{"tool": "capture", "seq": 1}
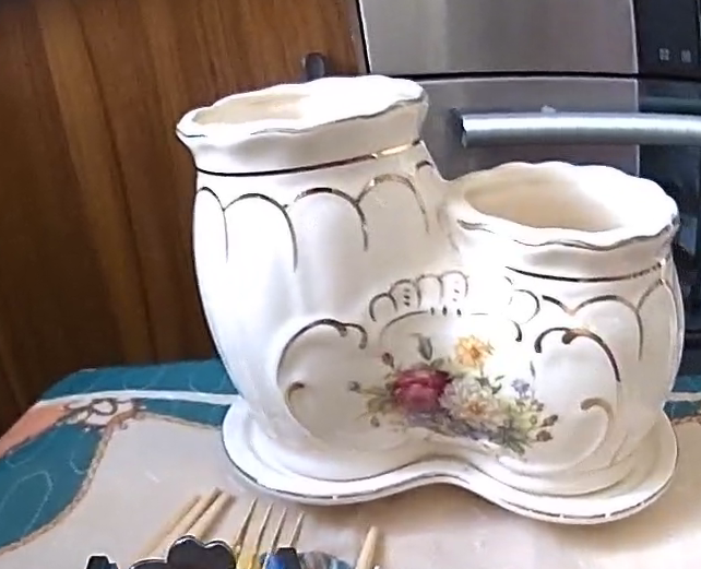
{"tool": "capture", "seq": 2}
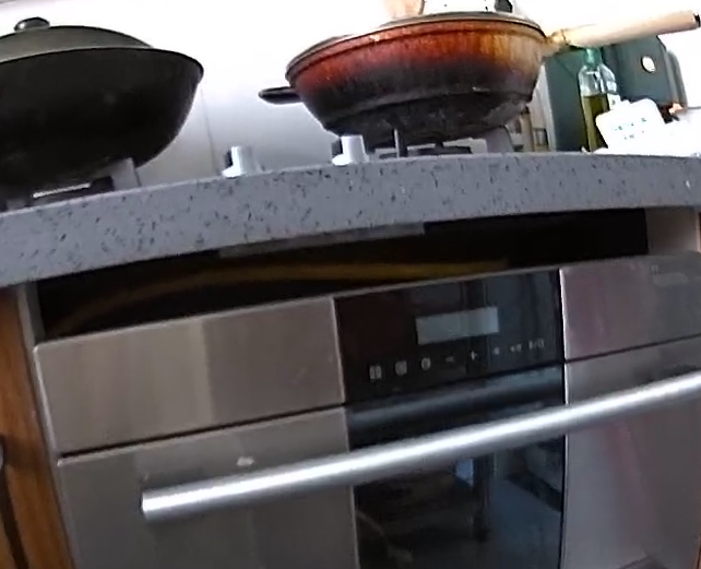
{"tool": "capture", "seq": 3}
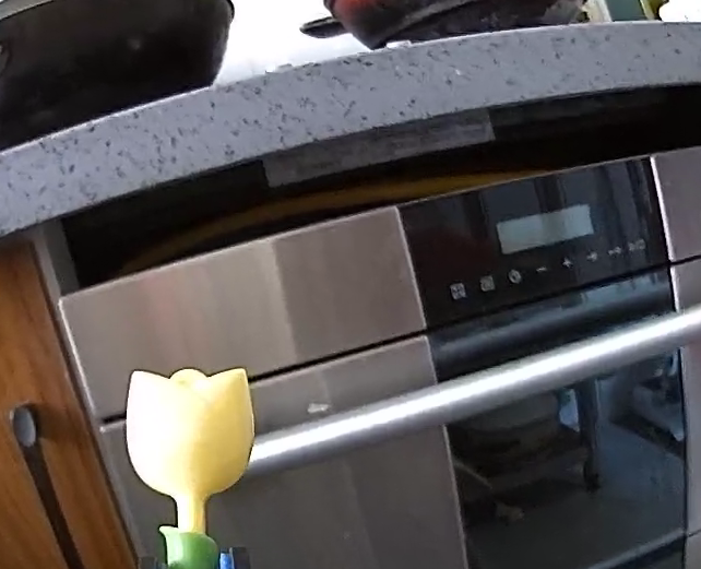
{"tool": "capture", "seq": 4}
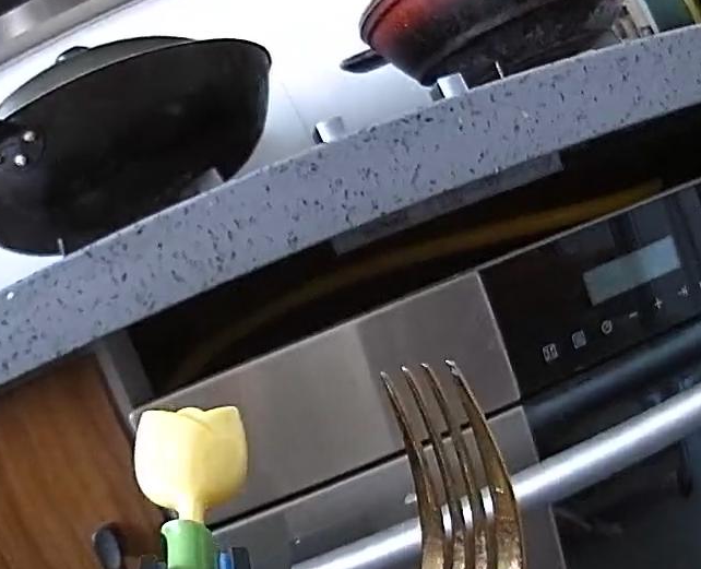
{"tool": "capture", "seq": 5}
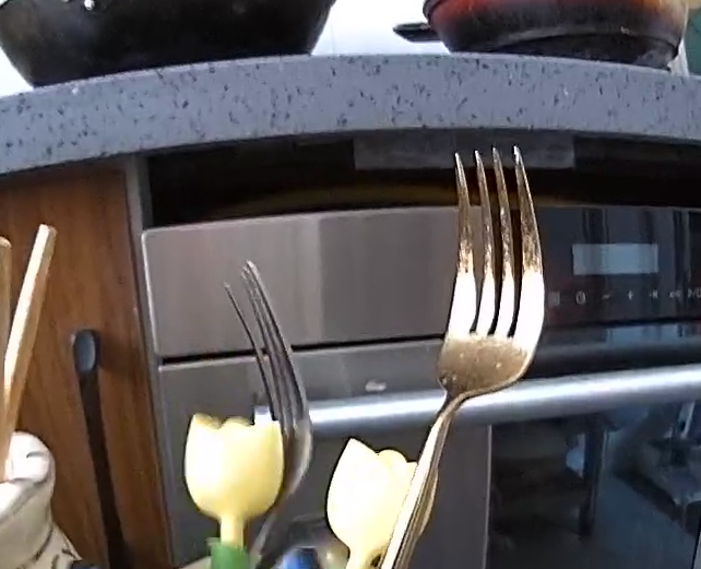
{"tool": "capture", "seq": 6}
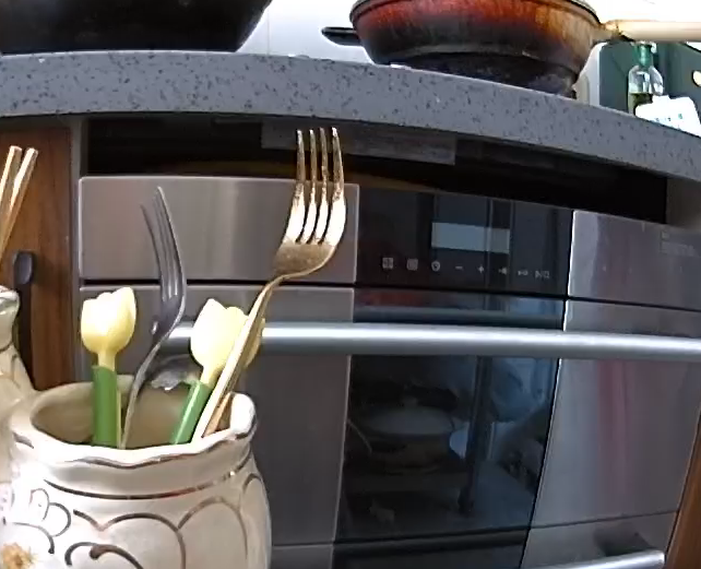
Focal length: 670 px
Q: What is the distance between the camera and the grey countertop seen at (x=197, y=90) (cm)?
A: 42.4 cm
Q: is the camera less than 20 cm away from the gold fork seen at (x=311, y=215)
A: No
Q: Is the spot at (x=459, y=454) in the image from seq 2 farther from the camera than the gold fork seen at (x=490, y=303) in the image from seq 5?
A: Yes
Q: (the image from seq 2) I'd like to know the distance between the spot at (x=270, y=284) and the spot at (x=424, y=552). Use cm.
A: 23.8 cm
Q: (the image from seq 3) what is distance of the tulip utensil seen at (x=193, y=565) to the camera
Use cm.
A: 10.9 cm
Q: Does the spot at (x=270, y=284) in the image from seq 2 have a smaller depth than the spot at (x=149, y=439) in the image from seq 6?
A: No
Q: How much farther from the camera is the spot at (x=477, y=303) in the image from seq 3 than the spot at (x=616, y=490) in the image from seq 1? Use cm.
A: 18.1 cm
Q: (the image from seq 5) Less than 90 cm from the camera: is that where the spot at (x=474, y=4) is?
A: Yes
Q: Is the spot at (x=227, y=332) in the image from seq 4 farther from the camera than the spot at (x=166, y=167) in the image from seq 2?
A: No
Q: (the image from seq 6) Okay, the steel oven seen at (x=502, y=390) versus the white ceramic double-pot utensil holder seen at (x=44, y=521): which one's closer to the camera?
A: The white ceramic double-pot utensil holder
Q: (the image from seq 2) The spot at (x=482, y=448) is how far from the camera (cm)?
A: 44.7 cm
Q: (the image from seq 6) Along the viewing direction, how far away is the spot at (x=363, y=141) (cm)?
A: 60.4 cm
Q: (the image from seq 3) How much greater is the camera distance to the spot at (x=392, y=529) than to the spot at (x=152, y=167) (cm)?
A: 7.1 cm
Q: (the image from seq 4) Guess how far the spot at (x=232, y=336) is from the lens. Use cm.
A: 36.6 cm
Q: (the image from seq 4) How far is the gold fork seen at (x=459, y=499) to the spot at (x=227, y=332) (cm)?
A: 26.0 cm
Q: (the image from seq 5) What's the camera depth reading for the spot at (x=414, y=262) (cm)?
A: 39.0 cm
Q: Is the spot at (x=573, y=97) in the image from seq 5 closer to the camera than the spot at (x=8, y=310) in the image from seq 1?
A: Yes
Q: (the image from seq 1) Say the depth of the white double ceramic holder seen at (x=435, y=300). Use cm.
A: 20.9 cm
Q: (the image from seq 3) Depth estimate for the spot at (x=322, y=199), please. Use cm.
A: 45.2 cm
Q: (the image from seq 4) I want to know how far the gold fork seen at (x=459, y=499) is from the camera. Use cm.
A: 12.6 cm
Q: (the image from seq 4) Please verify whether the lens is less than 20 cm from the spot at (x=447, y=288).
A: No
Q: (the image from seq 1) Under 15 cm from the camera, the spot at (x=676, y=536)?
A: No
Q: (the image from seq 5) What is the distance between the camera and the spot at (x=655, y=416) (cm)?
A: 43.1 cm
